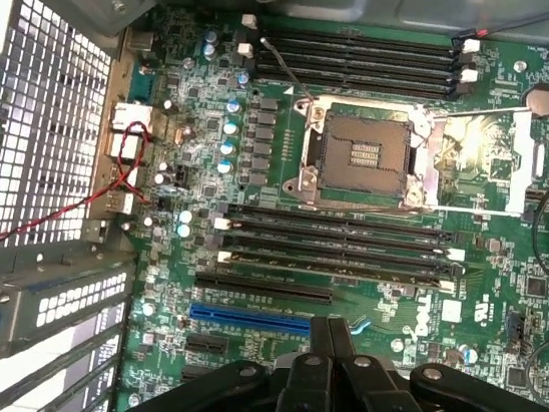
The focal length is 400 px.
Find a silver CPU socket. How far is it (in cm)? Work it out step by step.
Pixel: (367, 152)
Opposite edges: (302, 148), (429, 162)
Apparent size = √((429 - 302)² + (162 - 148)²) = 128 px
Physical size ≈ 8.4 cm
Depth = focal length × physical size / apparent size = 400 × 8.4 / 128 = 26.2 cm
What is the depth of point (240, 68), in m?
0.276
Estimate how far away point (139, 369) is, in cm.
25.9
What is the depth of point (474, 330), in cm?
25.4
